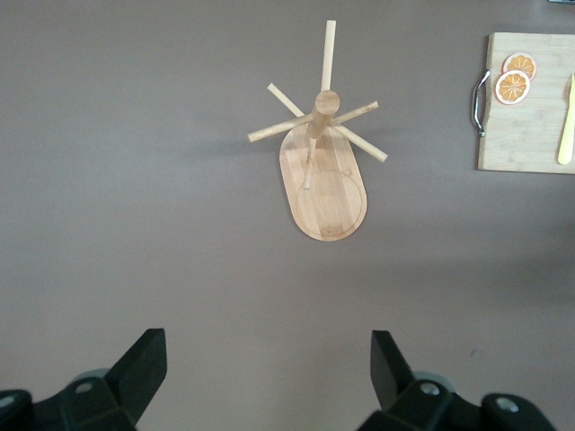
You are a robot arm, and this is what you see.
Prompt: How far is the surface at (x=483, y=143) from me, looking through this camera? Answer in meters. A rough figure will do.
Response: Roughly 0.62 m.

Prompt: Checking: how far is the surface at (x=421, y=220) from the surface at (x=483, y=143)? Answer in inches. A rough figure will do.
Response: Roughly 7 in.

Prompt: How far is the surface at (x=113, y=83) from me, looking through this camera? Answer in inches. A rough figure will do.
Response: Roughly 24 in.

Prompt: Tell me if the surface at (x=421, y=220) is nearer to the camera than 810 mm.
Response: Yes.

